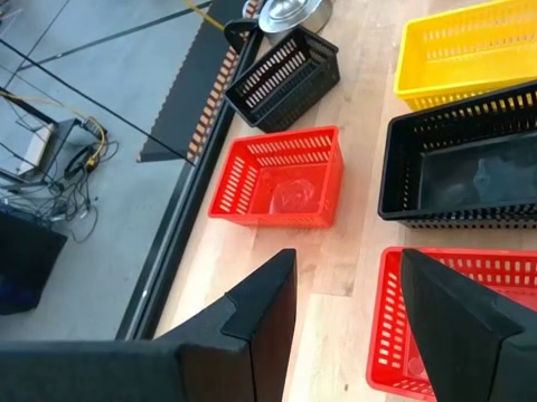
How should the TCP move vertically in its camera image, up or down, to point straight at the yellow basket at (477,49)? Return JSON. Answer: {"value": "up"}
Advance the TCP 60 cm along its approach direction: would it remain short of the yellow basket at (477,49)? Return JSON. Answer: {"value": false}
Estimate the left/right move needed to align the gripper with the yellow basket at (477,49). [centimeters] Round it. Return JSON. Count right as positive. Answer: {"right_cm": 18}
